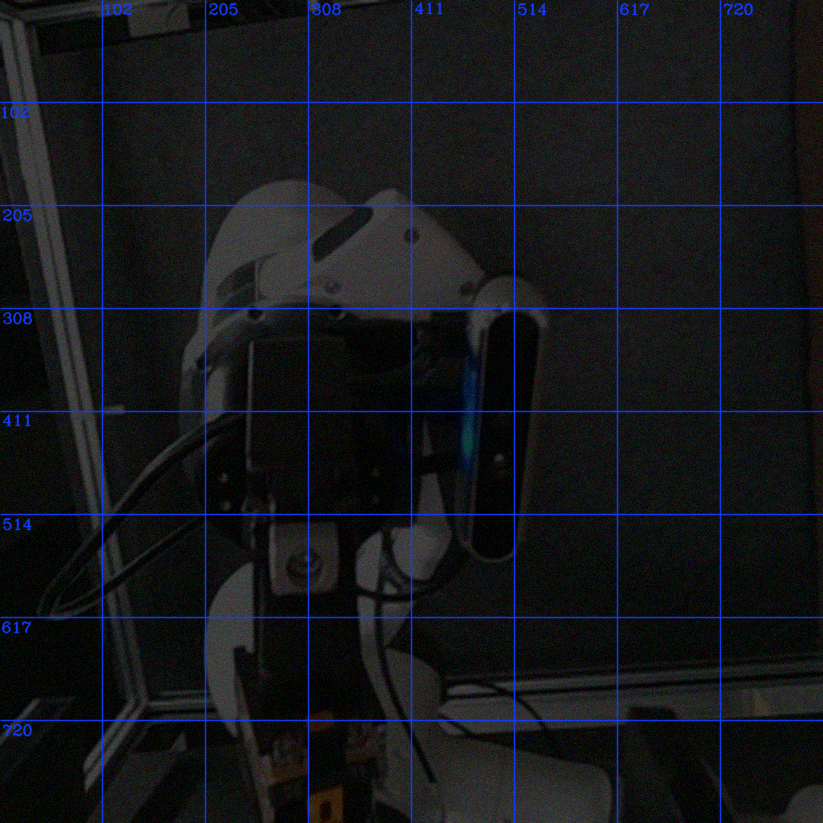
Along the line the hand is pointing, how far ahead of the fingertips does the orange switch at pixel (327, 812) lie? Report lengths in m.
About 0.083 m along the axis.
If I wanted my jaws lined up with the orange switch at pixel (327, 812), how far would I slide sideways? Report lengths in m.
0.015 m to the left, approximately.
